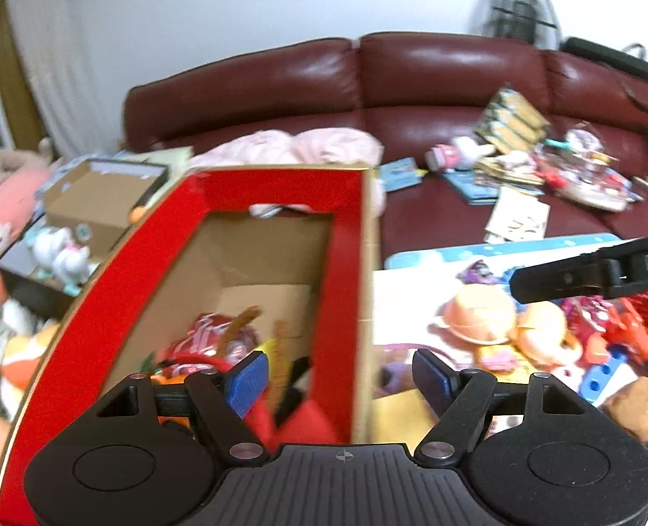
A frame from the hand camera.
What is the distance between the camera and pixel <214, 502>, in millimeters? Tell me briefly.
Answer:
Looking through the camera, pixel <214, 502> is about 43 millimeters away.
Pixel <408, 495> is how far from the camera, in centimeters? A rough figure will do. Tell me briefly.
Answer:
The distance between the lens and pixel <408, 495> is 4 centimeters.
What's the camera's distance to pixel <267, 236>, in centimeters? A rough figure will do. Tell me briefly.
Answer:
Pixel <267, 236> appears at a camera distance of 50 centimeters.
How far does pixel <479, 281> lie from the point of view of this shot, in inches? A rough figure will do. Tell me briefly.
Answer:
The depth of pixel <479, 281> is 19 inches.
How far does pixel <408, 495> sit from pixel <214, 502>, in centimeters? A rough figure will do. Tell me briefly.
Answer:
Pixel <408, 495> lies at a distance from pixel <214, 502> of about 3 centimeters.
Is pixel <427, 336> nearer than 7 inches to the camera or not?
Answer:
no
